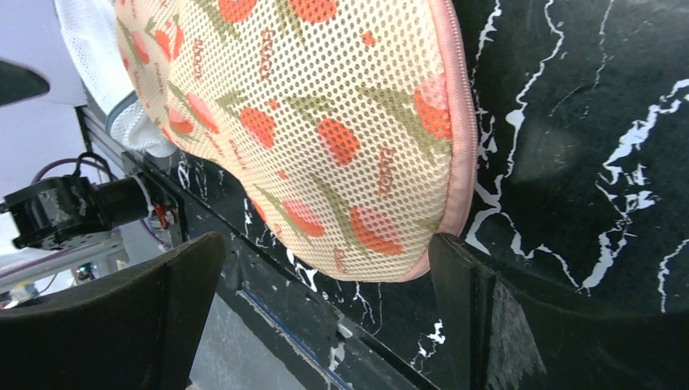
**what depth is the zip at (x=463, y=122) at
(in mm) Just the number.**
119

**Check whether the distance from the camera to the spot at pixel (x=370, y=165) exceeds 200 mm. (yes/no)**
No

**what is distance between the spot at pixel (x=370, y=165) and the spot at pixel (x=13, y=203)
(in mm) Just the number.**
452

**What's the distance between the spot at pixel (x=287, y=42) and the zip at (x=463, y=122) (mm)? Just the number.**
82

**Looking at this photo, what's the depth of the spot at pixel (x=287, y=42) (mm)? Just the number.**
149

